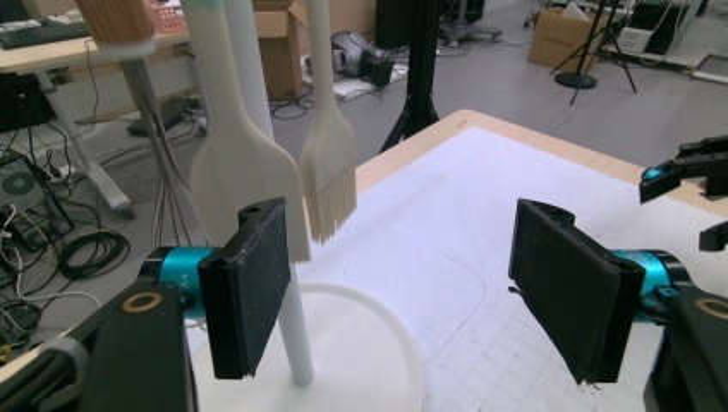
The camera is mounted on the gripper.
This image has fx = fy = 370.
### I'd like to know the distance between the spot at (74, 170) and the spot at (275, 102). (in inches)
Approximately 43.9 inches.

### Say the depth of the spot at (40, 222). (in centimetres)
Approximately 130.4 centimetres.

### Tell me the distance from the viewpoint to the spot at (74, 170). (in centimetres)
Approximately 169.1 centimetres.

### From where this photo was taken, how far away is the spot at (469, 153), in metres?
Approximately 0.642 metres.

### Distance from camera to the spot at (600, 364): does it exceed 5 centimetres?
Yep.

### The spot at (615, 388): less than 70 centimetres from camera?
Yep.

